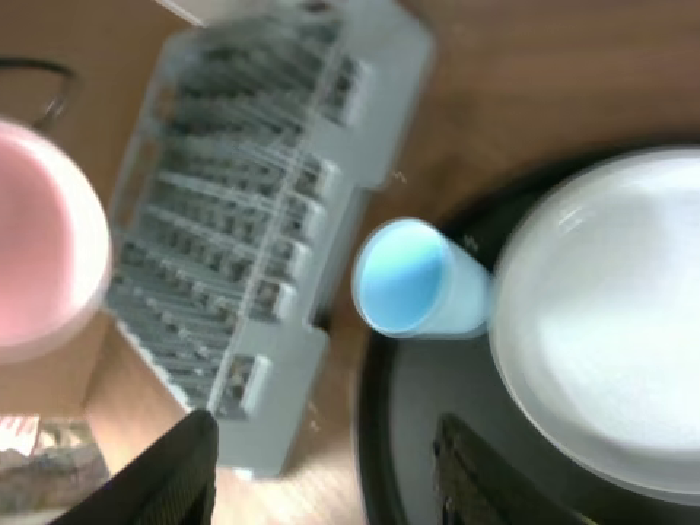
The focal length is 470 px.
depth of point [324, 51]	481 mm.
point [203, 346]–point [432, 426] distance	339 mm.
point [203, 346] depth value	598 mm.
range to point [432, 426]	372 mm.
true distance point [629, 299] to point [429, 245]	126 mm.
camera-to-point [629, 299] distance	297 mm.
